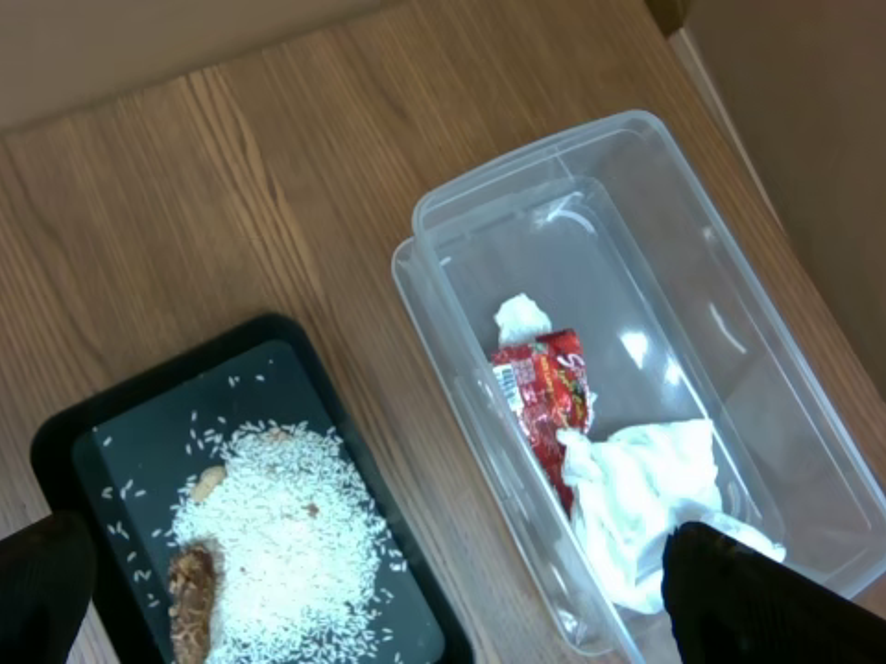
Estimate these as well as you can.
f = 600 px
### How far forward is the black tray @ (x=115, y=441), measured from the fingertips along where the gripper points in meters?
0.259

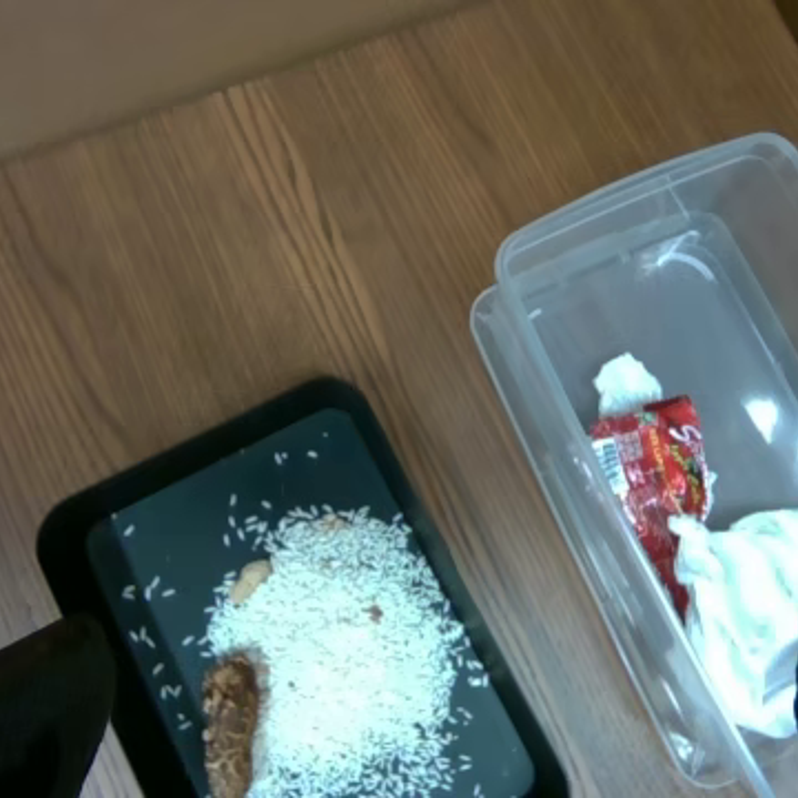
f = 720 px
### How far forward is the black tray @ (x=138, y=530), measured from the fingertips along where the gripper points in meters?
0.259

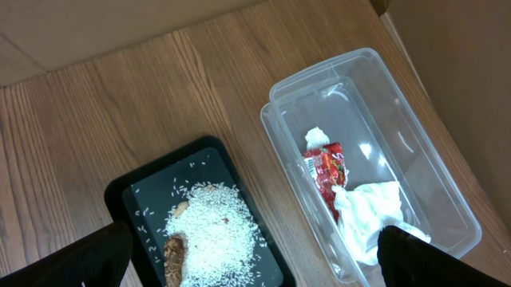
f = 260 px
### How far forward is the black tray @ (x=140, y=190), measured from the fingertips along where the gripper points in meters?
0.259

